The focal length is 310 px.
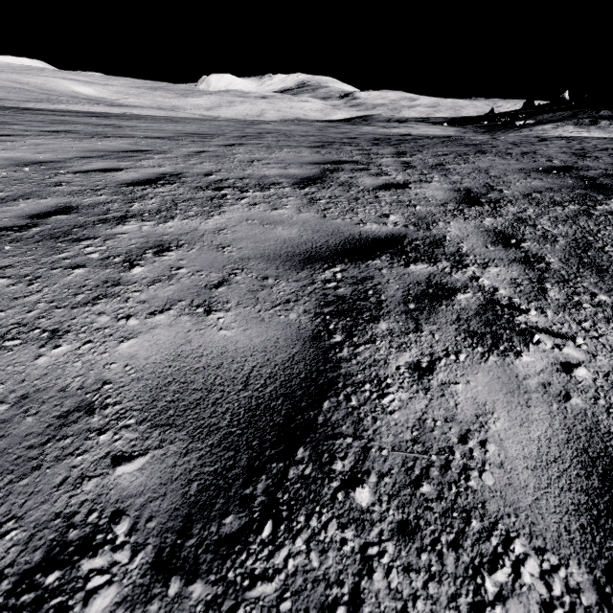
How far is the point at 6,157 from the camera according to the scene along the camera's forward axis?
185 inches

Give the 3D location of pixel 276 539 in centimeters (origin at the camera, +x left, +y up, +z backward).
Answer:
(8, -61, -81)

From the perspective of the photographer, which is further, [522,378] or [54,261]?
[54,261]

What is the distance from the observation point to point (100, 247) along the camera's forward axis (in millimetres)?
2236

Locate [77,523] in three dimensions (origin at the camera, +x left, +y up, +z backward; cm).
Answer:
(61, -58, -82)

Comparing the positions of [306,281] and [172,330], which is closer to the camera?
[172,330]

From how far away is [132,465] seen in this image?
3.11ft

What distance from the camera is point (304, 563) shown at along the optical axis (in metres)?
0.77

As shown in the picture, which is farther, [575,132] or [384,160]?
[575,132]

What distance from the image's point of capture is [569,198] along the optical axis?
3932 millimetres

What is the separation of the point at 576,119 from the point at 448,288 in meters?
41.3

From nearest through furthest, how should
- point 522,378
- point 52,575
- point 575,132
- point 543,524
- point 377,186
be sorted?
point 52,575
point 543,524
point 522,378
point 377,186
point 575,132

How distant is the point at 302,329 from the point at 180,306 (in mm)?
685

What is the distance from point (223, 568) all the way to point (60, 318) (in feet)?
4.63

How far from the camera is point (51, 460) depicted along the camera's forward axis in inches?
37.4

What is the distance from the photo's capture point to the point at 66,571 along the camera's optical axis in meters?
0.73

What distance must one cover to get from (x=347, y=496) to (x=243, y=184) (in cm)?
394

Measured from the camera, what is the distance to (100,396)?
3.79 ft

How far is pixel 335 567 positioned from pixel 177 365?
0.91 meters

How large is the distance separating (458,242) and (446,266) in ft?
1.83

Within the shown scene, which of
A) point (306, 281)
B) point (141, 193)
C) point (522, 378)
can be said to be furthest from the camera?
point (141, 193)

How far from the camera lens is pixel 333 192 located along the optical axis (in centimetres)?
392

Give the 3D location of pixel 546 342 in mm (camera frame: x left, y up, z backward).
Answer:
(-1218, -182, -1556)
